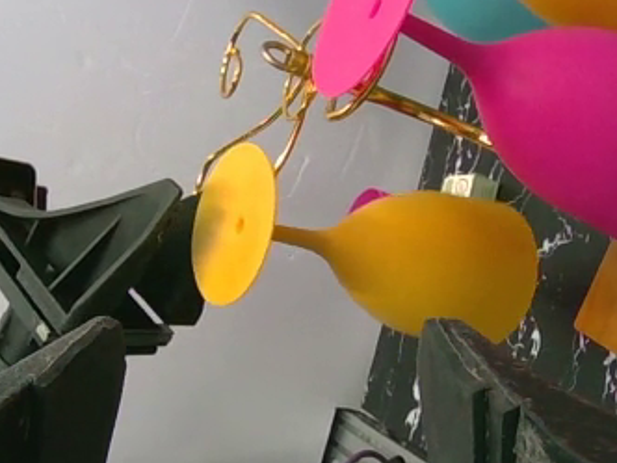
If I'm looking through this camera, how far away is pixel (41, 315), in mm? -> 349 millimetres.
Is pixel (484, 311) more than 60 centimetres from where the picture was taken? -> No.
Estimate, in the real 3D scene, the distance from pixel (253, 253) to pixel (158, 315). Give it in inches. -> 3.8 inches.
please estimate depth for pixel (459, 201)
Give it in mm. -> 351 millimetres.
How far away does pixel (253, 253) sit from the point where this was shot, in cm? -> 30.3 centimetres.
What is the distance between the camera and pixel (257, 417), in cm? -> 88.0 centimetres.
